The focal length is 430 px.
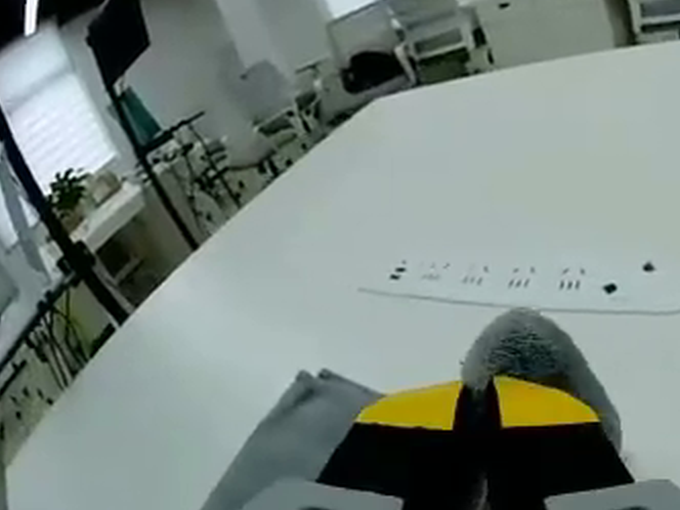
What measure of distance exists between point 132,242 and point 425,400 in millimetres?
3635

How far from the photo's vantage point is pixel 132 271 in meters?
3.318

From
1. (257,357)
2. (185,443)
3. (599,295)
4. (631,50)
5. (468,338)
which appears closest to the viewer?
(599,295)

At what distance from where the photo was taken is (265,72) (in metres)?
3.243

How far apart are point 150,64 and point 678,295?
15.810ft

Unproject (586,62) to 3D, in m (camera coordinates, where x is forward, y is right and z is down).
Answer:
(0.612, 0.420, -0.336)

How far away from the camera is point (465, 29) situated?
2.323m

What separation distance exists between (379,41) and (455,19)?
20.53 inches

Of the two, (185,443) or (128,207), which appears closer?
(185,443)

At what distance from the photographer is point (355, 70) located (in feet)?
8.044

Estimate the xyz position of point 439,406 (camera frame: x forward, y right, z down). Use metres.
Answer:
(0.098, 0.022, 0.037)

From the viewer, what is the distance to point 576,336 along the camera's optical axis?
25.0cm

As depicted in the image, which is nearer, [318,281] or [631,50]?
[318,281]

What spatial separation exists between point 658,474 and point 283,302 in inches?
15.55

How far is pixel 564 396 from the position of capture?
92 mm

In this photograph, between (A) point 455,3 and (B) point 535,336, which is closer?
(B) point 535,336

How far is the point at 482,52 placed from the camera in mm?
2405

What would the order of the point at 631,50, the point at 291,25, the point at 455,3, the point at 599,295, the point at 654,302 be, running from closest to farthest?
the point at 654,302 < the point at 599,295 < the point at 631,50 < the point at 455,3 < the point at 291,25

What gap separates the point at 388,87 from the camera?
7.849 feet

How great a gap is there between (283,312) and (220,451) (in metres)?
0.172

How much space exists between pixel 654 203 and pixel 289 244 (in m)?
0.445

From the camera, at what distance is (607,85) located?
0.505m

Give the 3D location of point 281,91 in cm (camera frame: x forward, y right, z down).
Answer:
(325.3, -51.0, -125.6)
